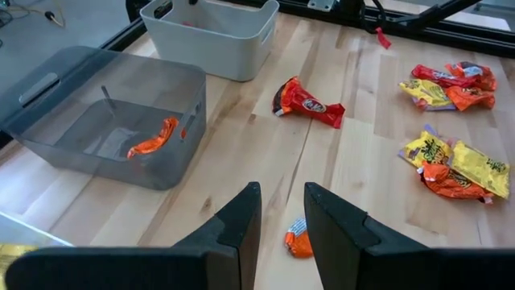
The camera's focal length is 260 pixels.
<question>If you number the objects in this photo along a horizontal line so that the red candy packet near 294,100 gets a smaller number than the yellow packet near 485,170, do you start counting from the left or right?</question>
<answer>left</answer>
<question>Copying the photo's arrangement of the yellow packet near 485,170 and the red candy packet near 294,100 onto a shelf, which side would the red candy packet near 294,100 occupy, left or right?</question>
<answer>left</answer>
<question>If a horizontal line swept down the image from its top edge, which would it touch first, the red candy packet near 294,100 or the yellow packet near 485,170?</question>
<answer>the red candy packet</answer>
